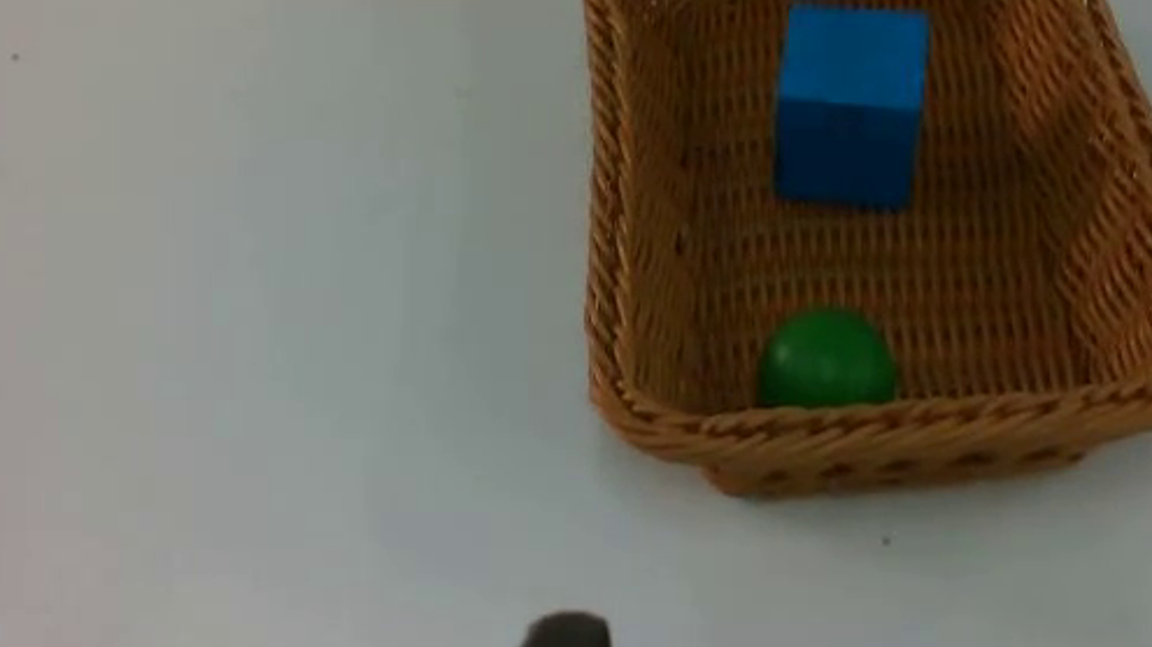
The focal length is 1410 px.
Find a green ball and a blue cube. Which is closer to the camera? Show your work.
Green ball: pixel (827, 361), depth ~ 43.4 cm
Blue cube: pixel (850, 105), depth ~ 48.5 cm
Compare the depths: 43.4 < 48.5
Answer: green ball
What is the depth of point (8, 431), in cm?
48.7
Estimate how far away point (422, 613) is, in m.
0.440
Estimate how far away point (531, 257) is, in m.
0.531
